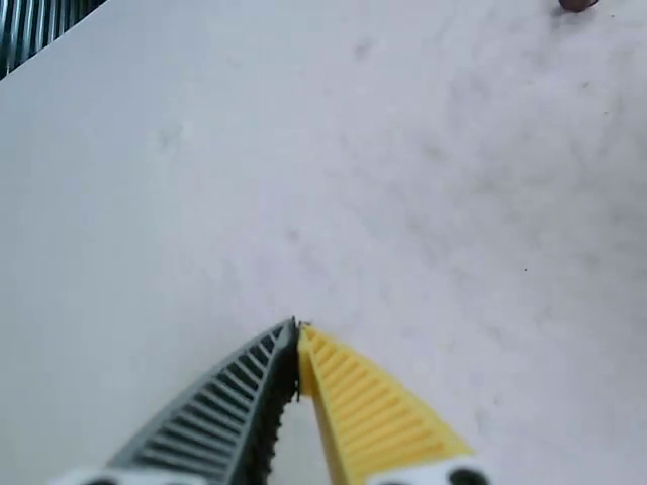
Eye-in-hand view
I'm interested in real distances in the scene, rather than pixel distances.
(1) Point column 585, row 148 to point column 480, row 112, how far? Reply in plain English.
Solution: Point column 585, row 148 and point column 480, row 112 sit about 2.0 inches from each other.
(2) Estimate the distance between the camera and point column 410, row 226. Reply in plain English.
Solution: Measured from the camera, point column 410, row 226 is 8.6 inches away.
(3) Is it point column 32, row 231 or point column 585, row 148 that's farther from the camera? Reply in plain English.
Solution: Between point column 32, row 231 and point column 585, row 148, the more distant from the lens is point column 32, row 231.
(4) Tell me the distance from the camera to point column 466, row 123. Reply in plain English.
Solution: Point column 466, row 123 sits 8.7 inches from the camera.
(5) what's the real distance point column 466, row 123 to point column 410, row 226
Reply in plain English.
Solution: Going straight from point column 466, row 123 to point column 410, row 226 covers 2.3 inches.
